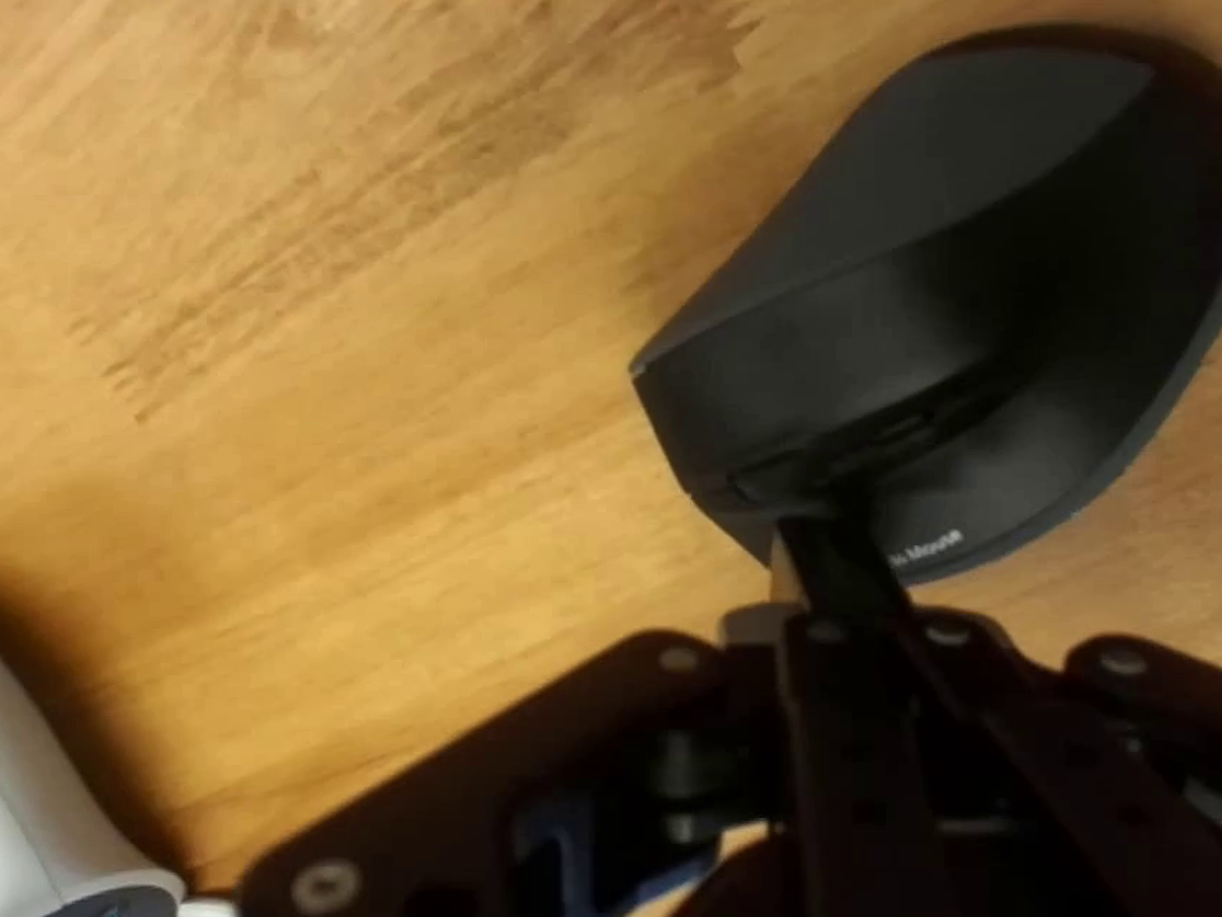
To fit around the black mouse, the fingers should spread 6.4 cm.
